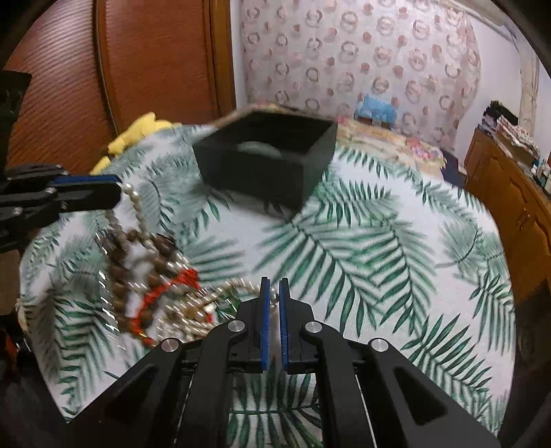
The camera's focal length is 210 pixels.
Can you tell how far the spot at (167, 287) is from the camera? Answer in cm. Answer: Looks like 13.6 cm.
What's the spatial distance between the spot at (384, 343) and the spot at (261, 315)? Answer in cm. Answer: I'd say 5.3 cm.
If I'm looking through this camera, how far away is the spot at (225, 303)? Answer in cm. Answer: Maybe 14.5 cm.
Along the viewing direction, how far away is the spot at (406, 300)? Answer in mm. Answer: 137 mm or so.
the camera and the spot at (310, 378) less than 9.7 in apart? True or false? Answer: true
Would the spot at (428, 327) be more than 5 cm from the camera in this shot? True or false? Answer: true
